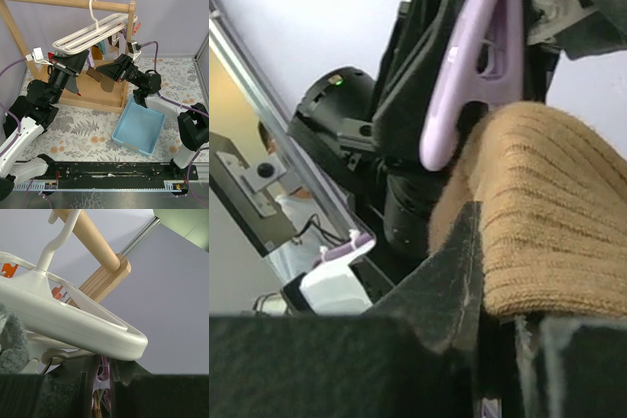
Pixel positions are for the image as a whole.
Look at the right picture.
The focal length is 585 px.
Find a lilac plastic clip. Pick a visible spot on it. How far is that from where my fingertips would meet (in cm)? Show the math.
Where the fingertips would meet: at (493, 216), depth ~ 14.9 cm
Lilac plastic clip: at (483, 43), depth ~ 16.7 cm
Ahead = object depth - fingertip depth = 16.7 - 14.9 = 1.8 cm
Right of the fingertips ~ -0.3 cm
Down from the fingertips ~ -4.7 cm
Distance = sqrt(ahead**2 + right**2 + down**2) = sqrt(1.8**2 + (-0.3)**2 + (-4.7)**2) = 5.0 cm
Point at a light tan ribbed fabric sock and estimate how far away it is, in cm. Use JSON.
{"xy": [567, 219], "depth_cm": 9.7}
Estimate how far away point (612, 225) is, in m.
0.099
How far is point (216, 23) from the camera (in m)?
0.859
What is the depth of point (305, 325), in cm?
3.4
